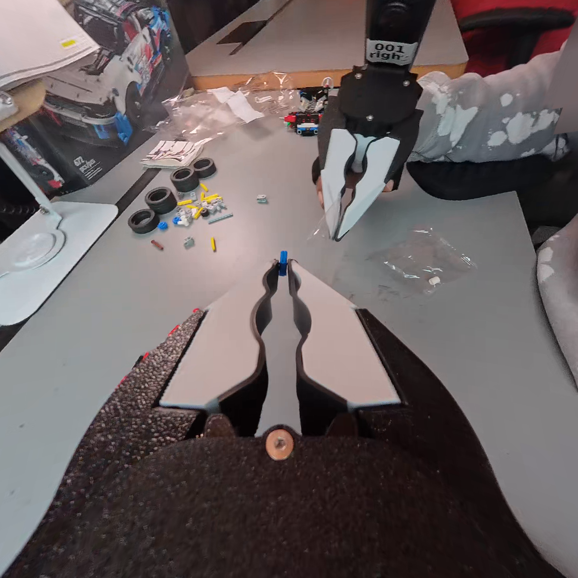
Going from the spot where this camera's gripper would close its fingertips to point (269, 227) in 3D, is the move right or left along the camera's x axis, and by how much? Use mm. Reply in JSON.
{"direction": "left", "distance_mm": 27}

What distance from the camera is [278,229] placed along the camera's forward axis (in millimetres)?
343

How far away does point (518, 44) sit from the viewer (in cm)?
62.6

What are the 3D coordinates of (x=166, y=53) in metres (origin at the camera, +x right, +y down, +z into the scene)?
(-0.264, -0.511, 0.525)

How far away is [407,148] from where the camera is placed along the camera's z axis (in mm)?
218

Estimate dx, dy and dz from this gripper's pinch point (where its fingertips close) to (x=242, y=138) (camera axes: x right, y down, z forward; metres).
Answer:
(-0.096, -0.295, 0.345)

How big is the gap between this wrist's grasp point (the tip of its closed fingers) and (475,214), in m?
0.301

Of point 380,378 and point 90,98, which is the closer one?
point 380,378

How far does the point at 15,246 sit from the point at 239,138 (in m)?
0.422

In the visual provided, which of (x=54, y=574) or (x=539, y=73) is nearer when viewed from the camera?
(x=54, y=574)

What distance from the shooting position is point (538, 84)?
284 millimetres

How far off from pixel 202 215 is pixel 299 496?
0.387 metres

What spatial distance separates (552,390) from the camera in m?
0.201

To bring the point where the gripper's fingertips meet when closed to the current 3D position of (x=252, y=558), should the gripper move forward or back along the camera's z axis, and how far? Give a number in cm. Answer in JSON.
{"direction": "back", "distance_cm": 11.5}

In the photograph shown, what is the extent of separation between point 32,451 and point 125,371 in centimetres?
9.6

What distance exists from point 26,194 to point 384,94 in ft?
7.502

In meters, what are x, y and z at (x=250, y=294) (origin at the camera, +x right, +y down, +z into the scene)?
(-0.017, 0.003, 0.105)

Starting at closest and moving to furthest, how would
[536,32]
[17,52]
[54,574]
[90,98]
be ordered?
[54,574]
[17,52]
[90,98]
[536,32]

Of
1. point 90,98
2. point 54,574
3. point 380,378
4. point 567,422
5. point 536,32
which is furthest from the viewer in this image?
point 536,32

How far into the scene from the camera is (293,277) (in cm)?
12.3

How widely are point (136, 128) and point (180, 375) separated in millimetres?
641

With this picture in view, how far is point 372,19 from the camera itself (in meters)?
0.174

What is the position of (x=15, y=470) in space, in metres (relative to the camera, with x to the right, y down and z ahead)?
(-0.245, 0.163, 0.217)

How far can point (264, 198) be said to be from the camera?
1.230ft

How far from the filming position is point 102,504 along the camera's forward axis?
0.143ft

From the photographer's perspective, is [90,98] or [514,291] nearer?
[514,291]

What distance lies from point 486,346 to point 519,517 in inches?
4.82
